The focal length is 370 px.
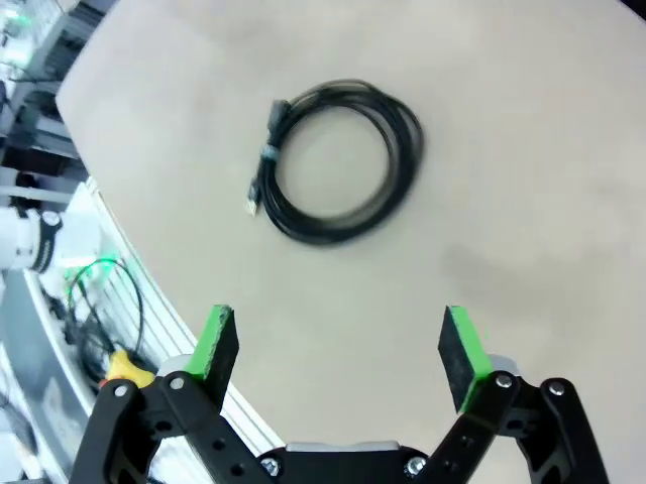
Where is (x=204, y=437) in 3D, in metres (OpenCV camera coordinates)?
(-0.029, 0.045, 0.076)

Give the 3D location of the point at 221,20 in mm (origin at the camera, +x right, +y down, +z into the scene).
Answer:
(-131, -289, 388)

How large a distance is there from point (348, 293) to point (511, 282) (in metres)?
0.139

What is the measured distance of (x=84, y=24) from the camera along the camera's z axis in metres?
1.081

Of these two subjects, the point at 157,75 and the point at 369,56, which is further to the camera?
the point at 157,75

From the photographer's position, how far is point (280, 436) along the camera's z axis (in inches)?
13.19

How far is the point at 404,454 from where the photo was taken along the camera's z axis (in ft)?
0.242

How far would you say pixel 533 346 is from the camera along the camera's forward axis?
259 mm

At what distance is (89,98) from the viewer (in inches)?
19.23

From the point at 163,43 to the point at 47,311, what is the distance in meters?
0.646

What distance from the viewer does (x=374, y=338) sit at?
307 mm

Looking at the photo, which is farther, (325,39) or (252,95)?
(252,95)

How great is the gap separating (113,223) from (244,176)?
1.476ft

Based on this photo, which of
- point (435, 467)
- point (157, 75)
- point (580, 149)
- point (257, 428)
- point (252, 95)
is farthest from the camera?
point (257, 428)

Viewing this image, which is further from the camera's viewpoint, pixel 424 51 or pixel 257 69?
pixel 257 69

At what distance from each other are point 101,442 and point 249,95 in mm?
363

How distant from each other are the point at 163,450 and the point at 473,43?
0.795 metres

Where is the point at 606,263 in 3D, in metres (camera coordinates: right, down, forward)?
(0.232, 0.012, 0.238)

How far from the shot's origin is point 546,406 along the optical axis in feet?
0.276

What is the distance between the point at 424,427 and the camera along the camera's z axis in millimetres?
287

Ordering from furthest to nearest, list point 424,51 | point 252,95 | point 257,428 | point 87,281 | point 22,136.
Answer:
point 22,136, point 87,281, point 257,428, point 252,95, point 424,51

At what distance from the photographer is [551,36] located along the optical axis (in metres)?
0.252

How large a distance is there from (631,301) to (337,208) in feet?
0.908
